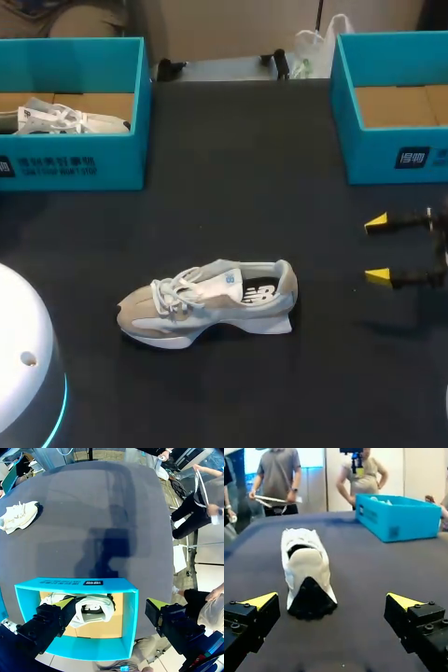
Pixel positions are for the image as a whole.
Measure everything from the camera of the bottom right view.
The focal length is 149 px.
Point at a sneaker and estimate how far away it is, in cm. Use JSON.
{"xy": [304, 570], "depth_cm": 21.6}
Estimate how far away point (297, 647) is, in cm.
18.0
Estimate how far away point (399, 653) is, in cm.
15.9
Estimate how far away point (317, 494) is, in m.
1.990
